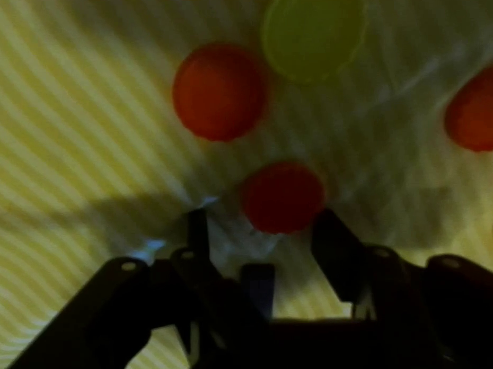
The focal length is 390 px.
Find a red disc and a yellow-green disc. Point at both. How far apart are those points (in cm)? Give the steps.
Red disc: pixel (490, 106), depth: about 13.2 cm
Yellow-green disc: pixel (313, 35), depth: about 12.1 cm
Offset in the image plane: about 6.7 cm
Depth offset = 13.2 - 12.1 = 1.1 cm
Distance = sqrt(offset in the image plane^2 + depth offset^2) = sqrt(6.7^2 + 1.1^2) = 6.8 cm
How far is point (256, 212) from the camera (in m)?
0.153
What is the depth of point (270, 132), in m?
0.139
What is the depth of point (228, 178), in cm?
14.8
